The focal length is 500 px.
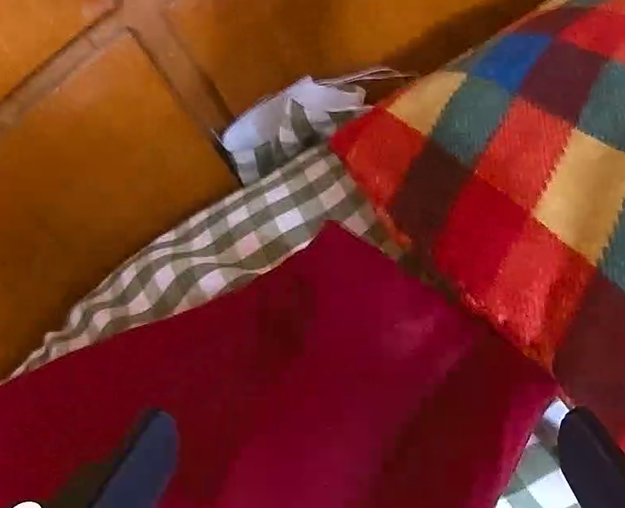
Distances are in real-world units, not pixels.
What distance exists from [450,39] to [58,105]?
316 mm

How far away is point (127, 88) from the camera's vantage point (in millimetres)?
318

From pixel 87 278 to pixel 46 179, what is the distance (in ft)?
0.318

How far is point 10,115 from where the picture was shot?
0.288 meters

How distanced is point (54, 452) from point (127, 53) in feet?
0.823

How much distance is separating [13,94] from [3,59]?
0.086 ft

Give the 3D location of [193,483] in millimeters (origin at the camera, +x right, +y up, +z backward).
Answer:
(-51, -92, -183)

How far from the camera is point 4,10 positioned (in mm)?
243

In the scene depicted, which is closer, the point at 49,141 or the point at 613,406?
the point at 613,406

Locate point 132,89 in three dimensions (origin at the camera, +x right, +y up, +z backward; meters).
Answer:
(-0.128, 0.115, -0.320)

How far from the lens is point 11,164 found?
1.016ft

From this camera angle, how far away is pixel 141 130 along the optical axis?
0.342 m

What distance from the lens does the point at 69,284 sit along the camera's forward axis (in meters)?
0.387

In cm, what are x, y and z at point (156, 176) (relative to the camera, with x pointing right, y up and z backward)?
(-12.1, 6.0, -36.8)

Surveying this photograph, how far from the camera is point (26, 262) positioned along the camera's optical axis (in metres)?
0.360

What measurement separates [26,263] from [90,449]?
20.8 cm

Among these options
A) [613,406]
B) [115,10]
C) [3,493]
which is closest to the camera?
[613,406]

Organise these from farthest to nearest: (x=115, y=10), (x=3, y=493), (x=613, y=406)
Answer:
(x=115, y=10) → (x=3, y=493) → (x=613, y=406)

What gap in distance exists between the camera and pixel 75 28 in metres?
0.275

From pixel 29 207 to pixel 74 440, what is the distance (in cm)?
19.4

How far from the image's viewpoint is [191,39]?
1.031 ft

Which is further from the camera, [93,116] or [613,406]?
[93,116]
